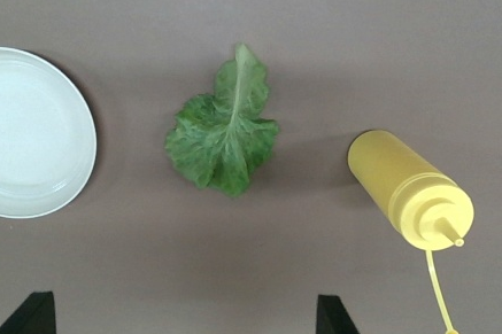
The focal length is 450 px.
Question: Am I right that the lettuce leaf at pixel (224, 127) is wider than 0.06 m? (Y/N)
Answer: Y.

Question: Quick check: how far is the yellow squeeze bottle at pixel (409, 188) from the cream-white plate at pixel (8, 130)?
Answer: Approx. 0.429 m.

Question: Is the yellow squeeze bottle at pixel (409, 188) or is the cream-white plate at pixel (8, 130) the farther one from the camera?
Answer: The cream-white plate.

